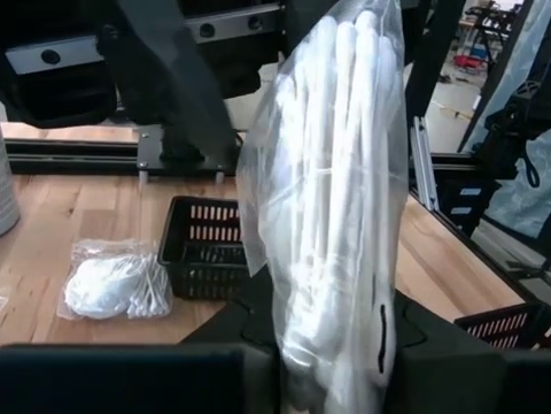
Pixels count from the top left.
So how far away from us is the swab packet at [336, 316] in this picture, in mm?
62 millimeters
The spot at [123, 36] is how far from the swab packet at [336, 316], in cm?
10.6 centimeters
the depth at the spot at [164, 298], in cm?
33.2 centimeters
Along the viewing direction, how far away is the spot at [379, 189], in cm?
7.1 centimeters
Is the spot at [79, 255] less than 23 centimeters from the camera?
no
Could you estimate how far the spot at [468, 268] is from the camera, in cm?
46.3 centimeters
